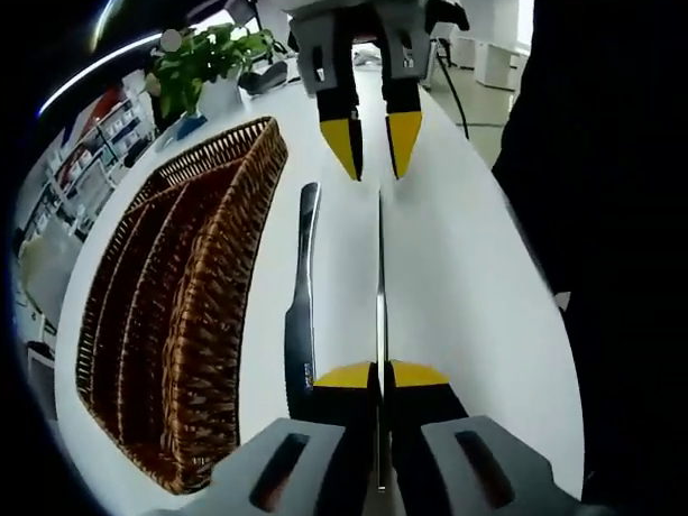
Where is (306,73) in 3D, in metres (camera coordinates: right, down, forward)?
(-0.029, -0.122, 0.120)

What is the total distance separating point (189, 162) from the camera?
0.280 meters

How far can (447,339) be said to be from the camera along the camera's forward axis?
0.119 m

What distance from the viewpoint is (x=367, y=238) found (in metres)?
0.169

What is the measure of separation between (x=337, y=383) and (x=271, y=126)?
9.78 inches

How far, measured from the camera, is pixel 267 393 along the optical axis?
12.2cm

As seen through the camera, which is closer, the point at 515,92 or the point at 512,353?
the point at 512,353

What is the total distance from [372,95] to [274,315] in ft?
1.298

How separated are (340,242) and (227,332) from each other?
4.00 inches

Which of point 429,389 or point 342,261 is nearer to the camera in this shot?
point 429,389

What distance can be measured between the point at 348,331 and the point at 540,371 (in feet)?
0.402

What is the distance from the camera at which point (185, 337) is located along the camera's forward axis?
9.8cm

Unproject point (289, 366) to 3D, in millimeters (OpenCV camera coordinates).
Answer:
(-35, 65, 129)

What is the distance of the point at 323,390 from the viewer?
0.083 m

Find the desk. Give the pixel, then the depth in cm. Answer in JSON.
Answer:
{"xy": [473, 278], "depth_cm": 13.5}

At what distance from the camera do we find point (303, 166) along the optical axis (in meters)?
0.242

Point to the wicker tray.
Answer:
(170, 312)

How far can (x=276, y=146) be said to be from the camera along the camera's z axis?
0.777 ft

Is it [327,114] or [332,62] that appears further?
[327,114]

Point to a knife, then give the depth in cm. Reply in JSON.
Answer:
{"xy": [381, 267], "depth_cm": 15.3}
